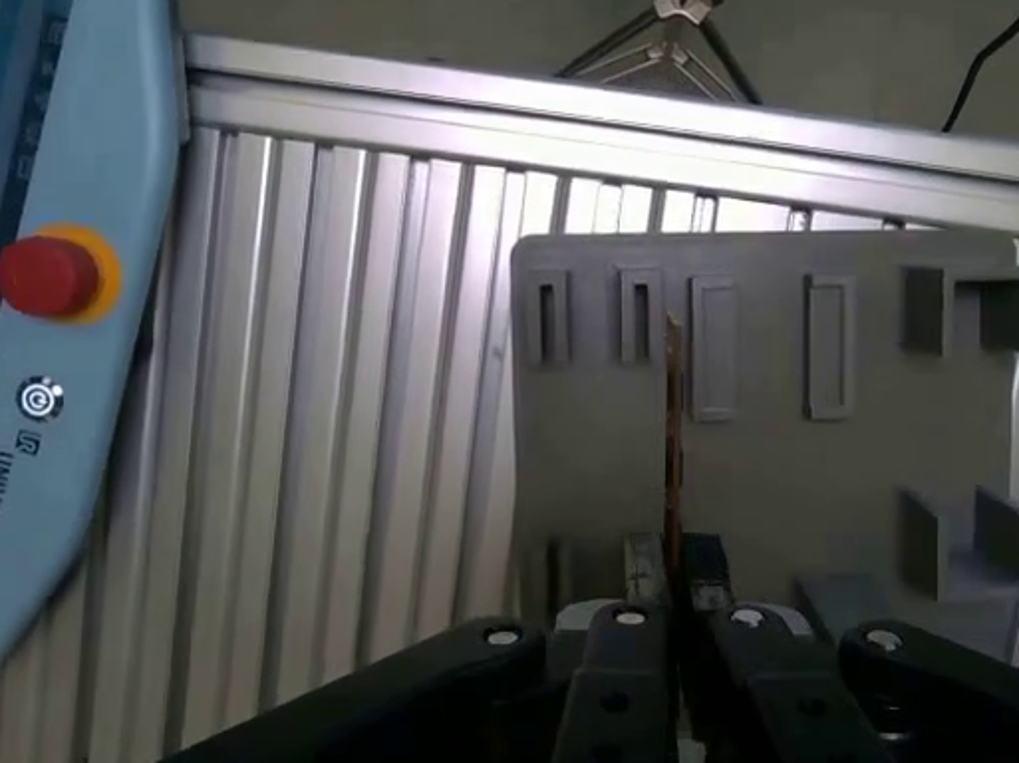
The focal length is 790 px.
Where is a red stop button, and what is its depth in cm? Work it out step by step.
Pixel: (44, 275)
Endpoints: (47, 237), (47, 316)
Span in pixels = 316 − 237 = 79 px
Physical span ≈ 2.8 cm
Distance = focal length × physical span / span in pixels = 790 × 2.8 / 79 = 28.0 cm
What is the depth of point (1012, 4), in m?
1.091
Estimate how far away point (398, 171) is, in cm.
32.3
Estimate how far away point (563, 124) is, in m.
0.324
